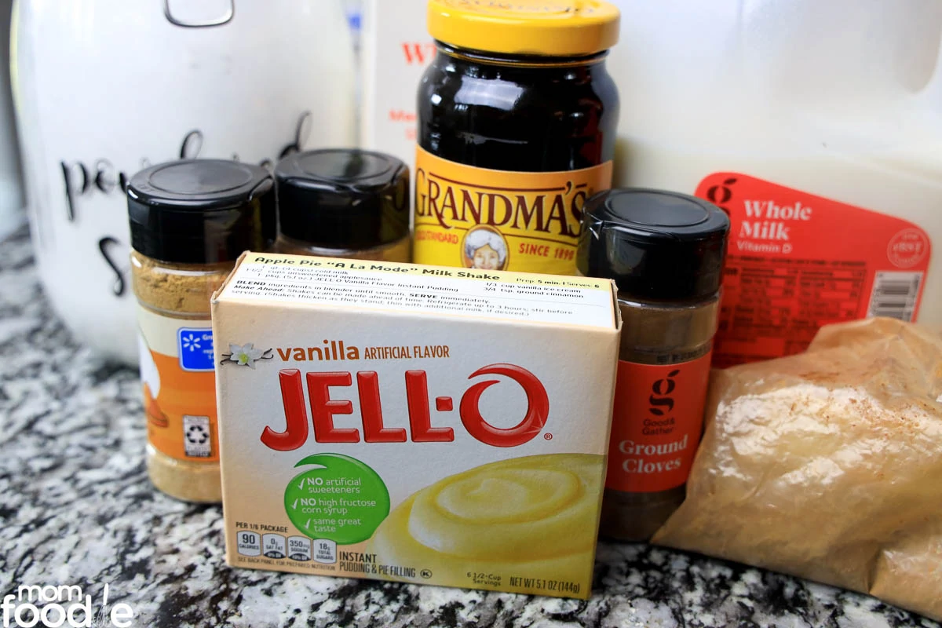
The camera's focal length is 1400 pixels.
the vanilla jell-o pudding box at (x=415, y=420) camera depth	0.393 m
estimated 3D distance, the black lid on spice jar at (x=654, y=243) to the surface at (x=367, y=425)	0.096 m
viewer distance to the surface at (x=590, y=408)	0.388 m
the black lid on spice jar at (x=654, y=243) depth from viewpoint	0.398 m
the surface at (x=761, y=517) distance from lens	0.423 m
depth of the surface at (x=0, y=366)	0.532 m
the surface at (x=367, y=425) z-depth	0.395 m
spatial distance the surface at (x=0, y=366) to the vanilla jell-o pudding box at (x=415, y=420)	0.214 m
